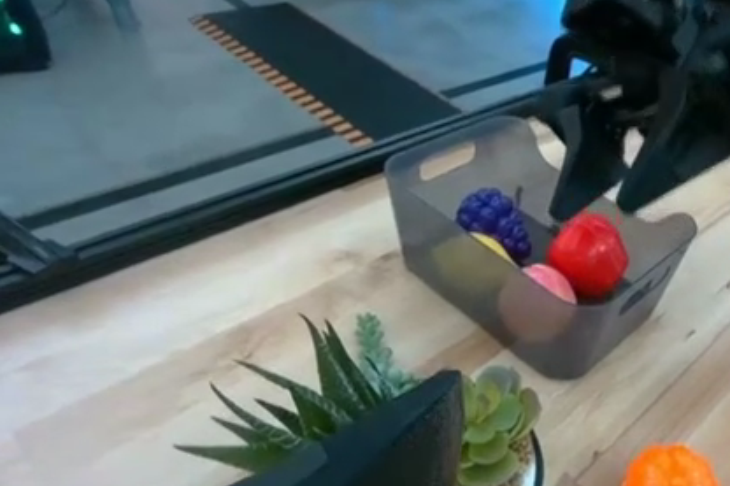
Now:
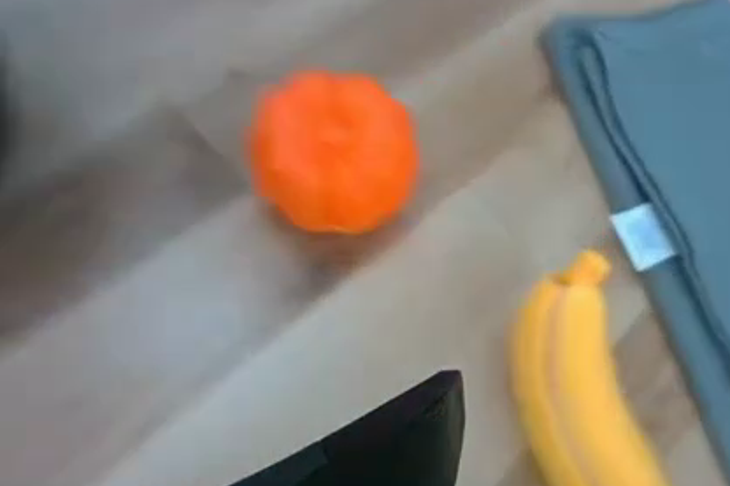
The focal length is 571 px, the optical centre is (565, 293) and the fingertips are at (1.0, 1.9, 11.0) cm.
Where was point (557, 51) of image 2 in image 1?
out of view
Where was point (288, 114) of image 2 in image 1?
[651, 472]
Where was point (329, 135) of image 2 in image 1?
[674, 482]
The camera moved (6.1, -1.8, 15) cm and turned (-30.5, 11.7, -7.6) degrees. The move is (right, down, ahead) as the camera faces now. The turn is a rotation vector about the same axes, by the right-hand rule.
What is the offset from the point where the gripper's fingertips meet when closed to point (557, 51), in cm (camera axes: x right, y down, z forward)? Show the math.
In image 1: out of view, so can't triangulate
Estimated depth ~ 24.8 cm
Right of the camera = (x - centre x) * depth / focal length = (557 - 565) * 24.8 / 571 = -0.3 cm
Down from the camera = (y - centre y) * depth / focal length = (51 - 293) * 24.8 / 571 = -10.5 cm
Offset = (right, down, depth) - fingertips = (-0.3, -10.5, 24.8) - (1.0, 1.9, 11.0) = (-1.3, -12.4, 13.8) cm
Between the fingers? no
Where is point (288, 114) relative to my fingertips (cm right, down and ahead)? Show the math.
In image 1: (651, 472)
Lens distortion: small
With the camera's turn undone = (651, 472) rotated by (30.5, -11.7, 7.6) degrees = (527, 162)
Shift in x = 527 - 288 = 239 px
Pixels from centre = 527 - 565 = -38 px
Depth = (focal length * move right - pixels from centre * move ahead) / shift = (571 * 6.1 - (-38) * 15) / 239 = (3483.1 - (-570)) / 239 = 4053.1 / 239 = 17.0 cm
Right of the camera = (x - centre x) * depth / focal length = (288 - 565) * 17.0 / 571 = -8.2 cm
Down from the camera = (y - centre y) * depth / focal length = (114 - 293) * 17.0 / 571 = -5.3 cm
Offset = (right, down, depth) - fingertips = (-8.2, -5.3, 17.0) - (1.0, 1.9, 11.0) = (-9.2, -7.2, 6.0) cm
Between the fingers? no
